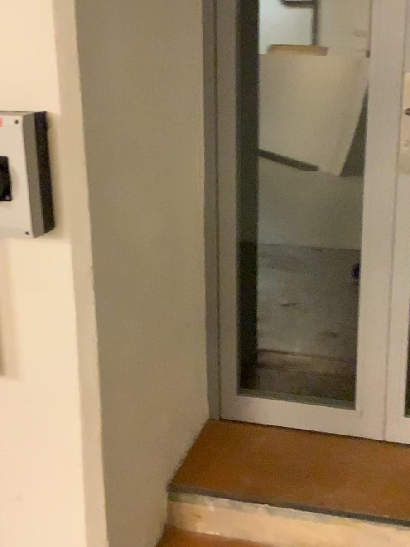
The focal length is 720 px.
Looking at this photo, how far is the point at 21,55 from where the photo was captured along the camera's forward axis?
1.38 metres

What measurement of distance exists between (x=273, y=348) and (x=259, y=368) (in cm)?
20

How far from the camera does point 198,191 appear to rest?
2.21 metres

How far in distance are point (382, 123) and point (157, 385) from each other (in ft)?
3.13

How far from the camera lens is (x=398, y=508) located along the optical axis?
6.56ft

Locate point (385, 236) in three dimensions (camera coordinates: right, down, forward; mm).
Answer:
(533, -110, 2113)

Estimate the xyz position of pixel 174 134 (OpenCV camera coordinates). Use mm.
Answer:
(-84, -385, 1975)

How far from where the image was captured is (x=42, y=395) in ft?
5.32

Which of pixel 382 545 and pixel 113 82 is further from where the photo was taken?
pixel 382 545

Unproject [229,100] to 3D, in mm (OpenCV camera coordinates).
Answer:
(75, -540, 2214)

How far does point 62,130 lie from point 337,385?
1.64 metres

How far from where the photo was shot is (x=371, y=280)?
7.16 ft

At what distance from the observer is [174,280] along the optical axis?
81.5 inches

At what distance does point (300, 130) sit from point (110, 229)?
282 cm

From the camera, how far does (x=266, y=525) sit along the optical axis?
2.04 meters

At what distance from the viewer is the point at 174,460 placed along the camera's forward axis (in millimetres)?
2203

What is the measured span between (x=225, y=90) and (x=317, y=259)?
6.68 ft

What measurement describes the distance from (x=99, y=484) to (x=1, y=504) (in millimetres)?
257

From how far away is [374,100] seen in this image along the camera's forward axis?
6.48 feet
